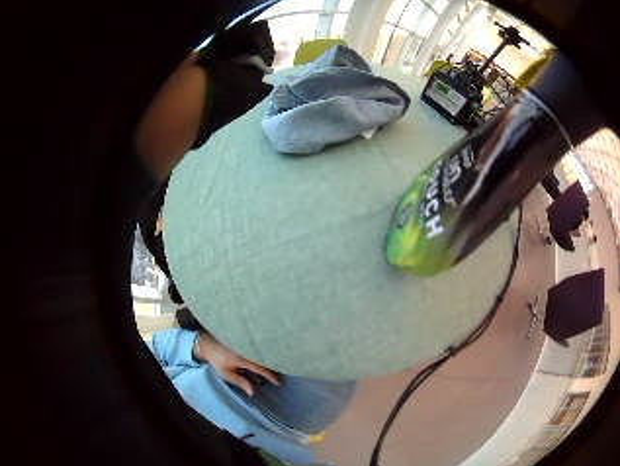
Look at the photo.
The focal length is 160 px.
Distance of the spot at (265, 167) from the lens? Report lengths in centimeters. Roughly is fine. Answer: 21 cm.
Distance of the spot at (257, 206) from the lens? Report lengths in centimeters. Roughly is fine. Answer: 19 cm.
Distance of the spot at (452, 280) from the lens? Report lengths in centimeters. Roughly is fine. Answer: 13 cm.
Distance of the spot at (251, 273) from the lens? Report lengths in centimeters. Roughly is fine. Answer: 17 cm.
Distance of the spot at (257, 343) from the lens? Report lengths in centimeters. Roughly is fine. Answer: 15 cm.
Distance of the spot at (384, 290) from the lens? Report lengths in centimeters. Roughly is fine. Answer: 14 cm.
